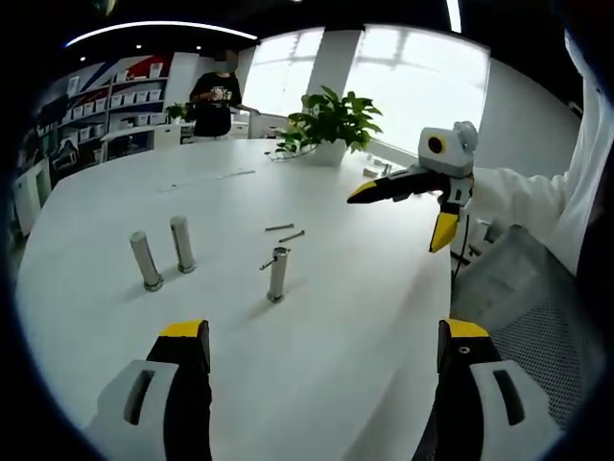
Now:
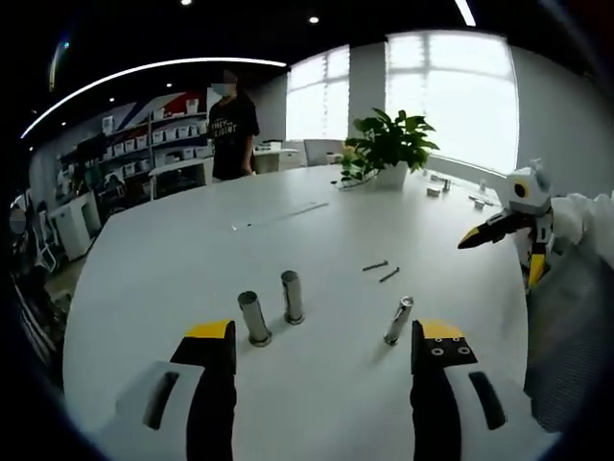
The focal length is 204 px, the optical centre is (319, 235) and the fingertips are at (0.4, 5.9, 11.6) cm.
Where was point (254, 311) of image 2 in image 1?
[143, 250]
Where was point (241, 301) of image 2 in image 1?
[131, 240]
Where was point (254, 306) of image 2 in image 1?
[143, 245]
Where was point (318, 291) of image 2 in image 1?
[217, 246]
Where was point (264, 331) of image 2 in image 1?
[154, 275]
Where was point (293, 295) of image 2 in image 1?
[181, 242]
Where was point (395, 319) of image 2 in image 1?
[271, 272]
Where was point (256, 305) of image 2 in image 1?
[145, 245]
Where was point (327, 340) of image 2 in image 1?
[211, 290]
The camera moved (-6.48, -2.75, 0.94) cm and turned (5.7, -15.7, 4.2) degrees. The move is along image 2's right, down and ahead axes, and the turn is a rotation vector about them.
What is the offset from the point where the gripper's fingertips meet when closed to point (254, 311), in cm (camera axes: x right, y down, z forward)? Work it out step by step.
In image 1: (143, 250)
Lens distortion: large, but it mostly cancels out here
With the camera's turn undone = (143, 250) rotated by (-5.7, 15.7, -4.2) degrees = (224, 276)
Disparity in y = 276 - 311 = -35 px
Pixels from centre = 276 - 235 = 41 px
Depth = (focal length × move down - pixels from centre × move ahead) / disparity = (204 × (-2.75) - 41 × 0.94) / (-35) = (-561 - 38.54) / (-35) = -599.54 / (-35) = 17.1 cm
Right of the camera ≈ -6.0 cm
Down from the camera ≈ 7.0 cm
Offset = (right, down, depth) - fingertips = (-6.0, 7.0, 17.1) - (0.4, 5.9, 11.6) = (-6.4, 1.1, 5.5) cm
Between the fingers? no
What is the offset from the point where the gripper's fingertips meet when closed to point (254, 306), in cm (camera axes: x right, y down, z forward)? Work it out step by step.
In image 1: (143, 245)
Lens distortion: large, but it mostly cancels out here
With the camera's turn undone = (143, 245) rotated by (-5.7, 15.7, -4.2) degrees = (224, 271)
Disparity in y = 271 - 306 = -35 px
Pixels from centre = 271 - 235 = 36 px
Depth = (focal length × move down - pixels from centre × move ahead) / disparity = (204 × (-2.75) - 36 × 0.94) / (-35) = (-561 - 33.84) / (-35) = -594.84 / (-35) = 17.0 cm
Right of the camera ≈ -5.9 cm
Down from the camera ≈ 6.5 cm
Offset = (right, down, depth) - fingertips = (-5.9, 6.5, 17.0) - (0.4, 5.9, 11.6) = (-6.3, 0.6, 5.4) cm
Between the fingers? no
